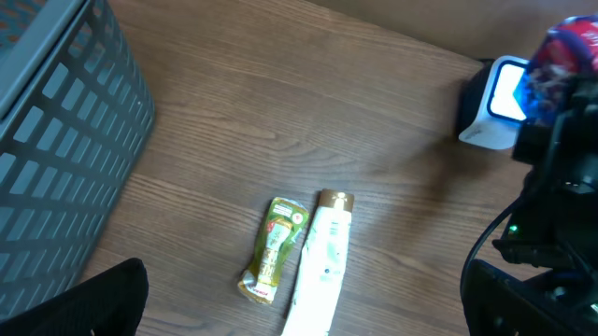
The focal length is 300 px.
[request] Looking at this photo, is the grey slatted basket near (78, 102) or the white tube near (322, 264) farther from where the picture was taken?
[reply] white tube
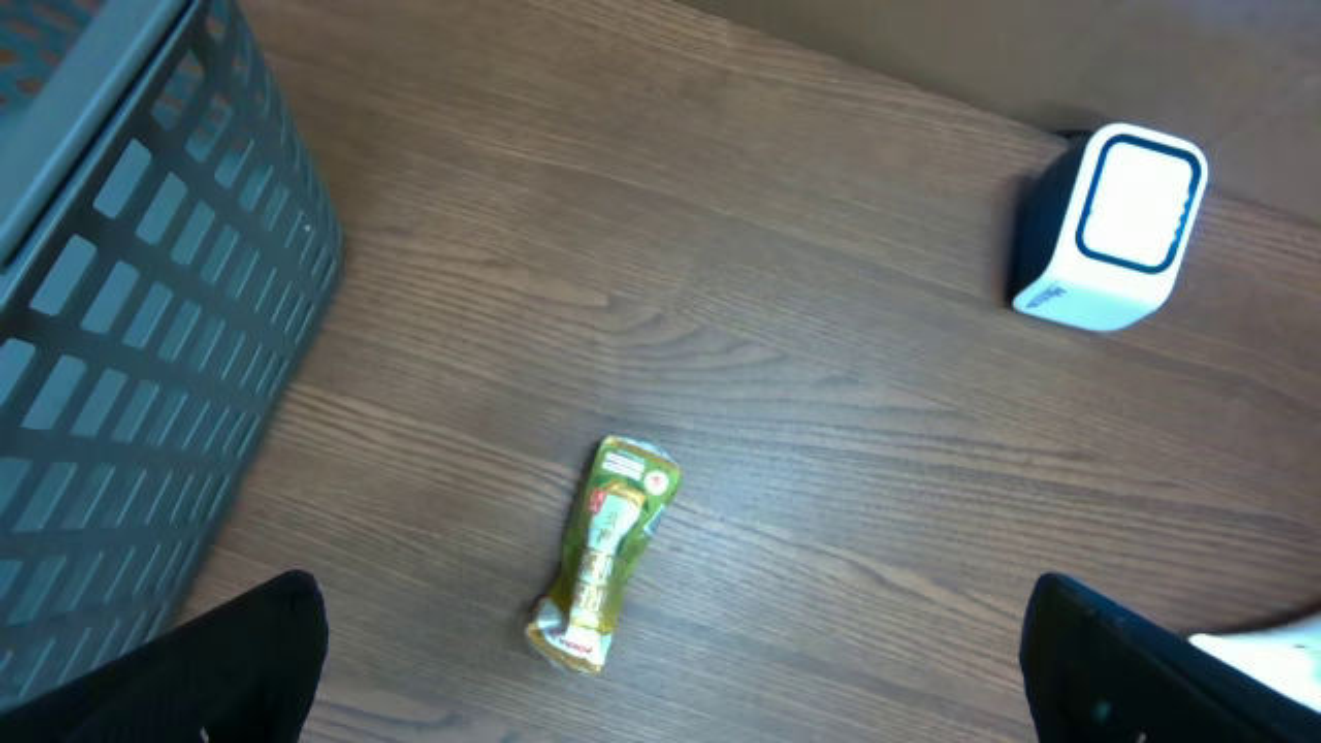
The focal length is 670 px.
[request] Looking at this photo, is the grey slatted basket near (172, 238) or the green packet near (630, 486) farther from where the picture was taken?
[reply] green packet
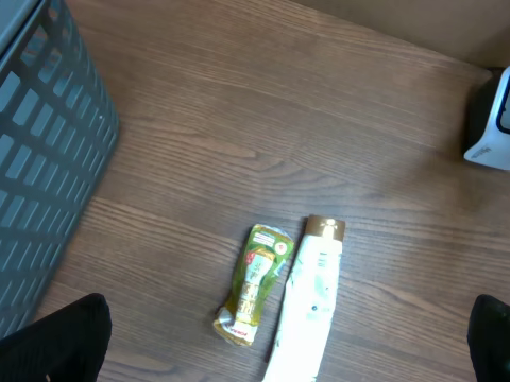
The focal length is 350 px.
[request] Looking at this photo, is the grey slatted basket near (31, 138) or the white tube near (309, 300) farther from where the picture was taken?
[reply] white tube
